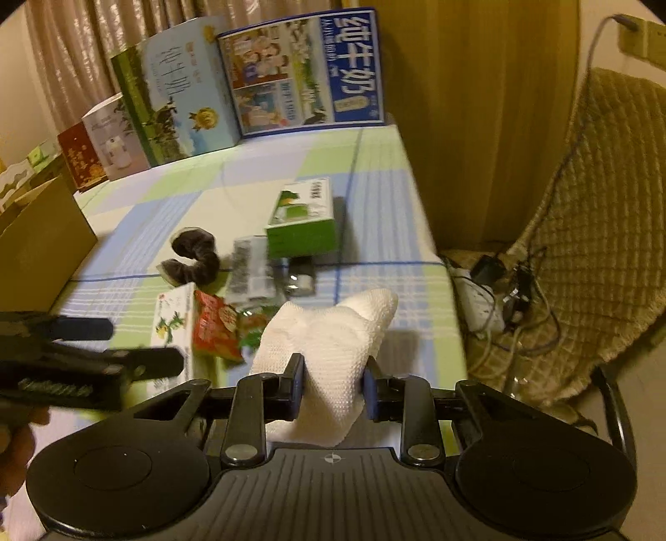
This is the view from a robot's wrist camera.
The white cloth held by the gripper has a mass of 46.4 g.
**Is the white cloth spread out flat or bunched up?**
The white cloth is bunched up between the gripper's jaws.

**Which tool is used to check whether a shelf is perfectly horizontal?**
A spirit level

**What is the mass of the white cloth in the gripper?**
46.4 g

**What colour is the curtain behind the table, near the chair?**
Golden brown

**Would the white folded cloth at pixel (333,333) be farther from the viewpoint than the quilted chair at pixel (583,250)? (Y/N)**
N.

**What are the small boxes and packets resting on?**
They are on a table covered with a checked tablecloth.

